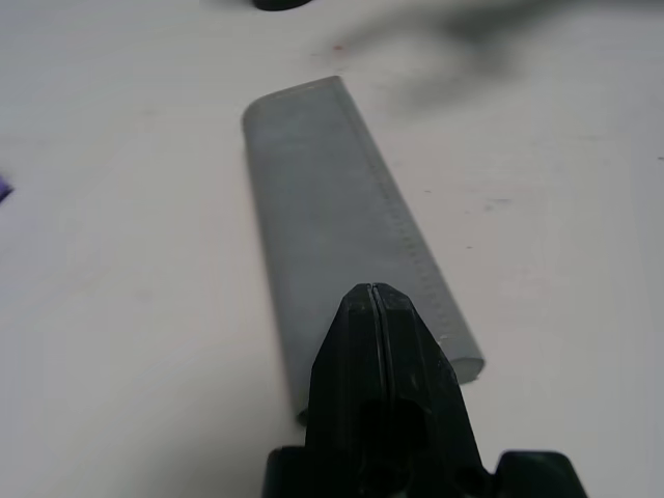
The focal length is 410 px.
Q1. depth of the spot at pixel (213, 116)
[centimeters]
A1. 25.0 cm

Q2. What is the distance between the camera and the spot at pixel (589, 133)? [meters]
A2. 0.198 m

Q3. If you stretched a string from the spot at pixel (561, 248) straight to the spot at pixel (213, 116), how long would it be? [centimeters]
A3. 20.5 cm

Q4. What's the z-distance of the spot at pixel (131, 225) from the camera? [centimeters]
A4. 20.1 cm

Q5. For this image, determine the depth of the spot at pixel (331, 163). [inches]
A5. 6.1 in

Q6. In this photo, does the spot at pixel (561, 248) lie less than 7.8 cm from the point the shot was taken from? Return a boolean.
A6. False

